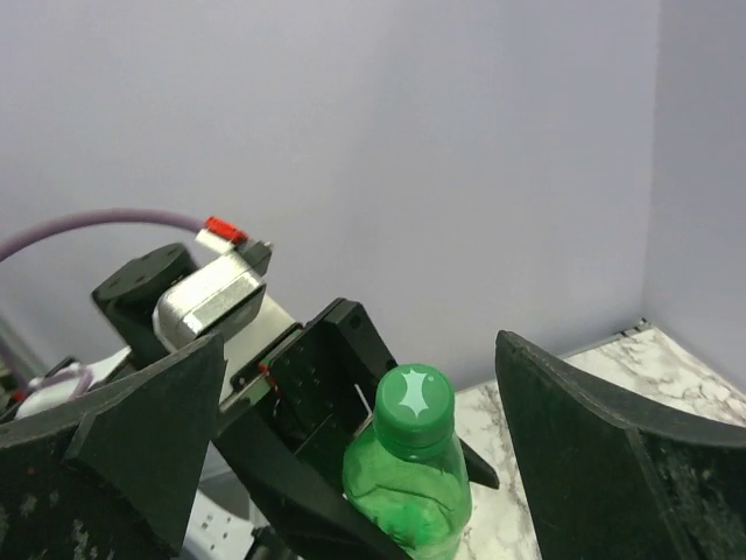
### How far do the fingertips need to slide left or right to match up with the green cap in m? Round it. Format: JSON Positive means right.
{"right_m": 0.02}

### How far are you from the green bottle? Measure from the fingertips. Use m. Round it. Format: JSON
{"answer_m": 0.07}

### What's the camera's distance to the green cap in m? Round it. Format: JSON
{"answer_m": 0.17}

